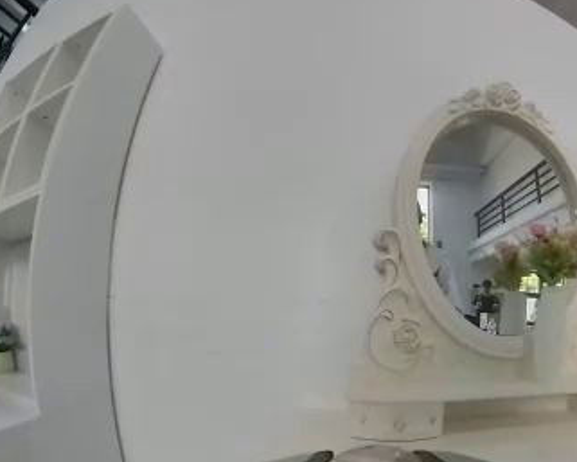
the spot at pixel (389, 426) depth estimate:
35.1 centimetres.
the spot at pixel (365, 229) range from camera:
61.4 centimetres.
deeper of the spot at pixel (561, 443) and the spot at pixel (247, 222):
The spot at pixel (247, 222).
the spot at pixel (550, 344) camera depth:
34.0 centimetres.
